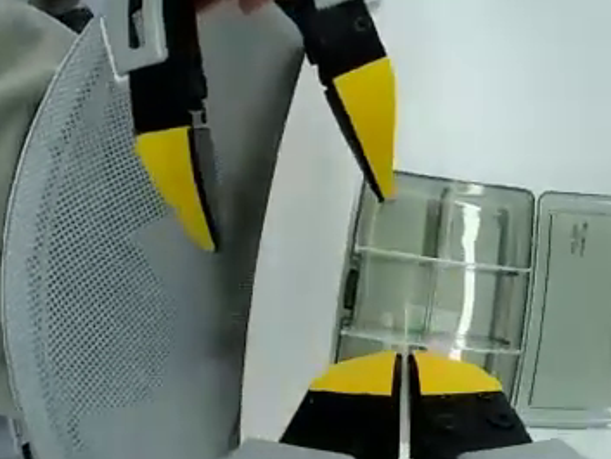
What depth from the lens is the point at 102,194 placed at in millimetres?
228

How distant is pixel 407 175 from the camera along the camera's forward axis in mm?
250

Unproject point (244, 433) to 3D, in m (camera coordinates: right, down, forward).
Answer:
(-0.060, 0.172, 0.274)

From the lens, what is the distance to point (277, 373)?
10.82 inches

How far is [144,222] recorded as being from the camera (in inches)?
9.97

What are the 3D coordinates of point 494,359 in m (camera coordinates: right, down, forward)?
(0.123, 0.093, 0.215)

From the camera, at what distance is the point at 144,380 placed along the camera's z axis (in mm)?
247

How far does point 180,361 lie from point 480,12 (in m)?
0.417

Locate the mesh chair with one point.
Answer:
[104,288]

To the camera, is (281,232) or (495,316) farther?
(281,232)

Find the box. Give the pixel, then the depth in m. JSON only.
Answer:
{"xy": [511, 297], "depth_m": 0.218}

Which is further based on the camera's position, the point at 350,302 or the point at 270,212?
the point at 270,212

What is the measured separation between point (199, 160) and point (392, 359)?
0.284 ft

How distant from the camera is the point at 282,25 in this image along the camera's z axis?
29.7 cm

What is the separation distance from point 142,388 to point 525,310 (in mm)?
277

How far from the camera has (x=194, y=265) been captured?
0.287 m

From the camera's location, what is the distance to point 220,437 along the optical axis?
0.279 metres

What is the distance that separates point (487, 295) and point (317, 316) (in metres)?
0.128

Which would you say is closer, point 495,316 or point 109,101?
point 109,101
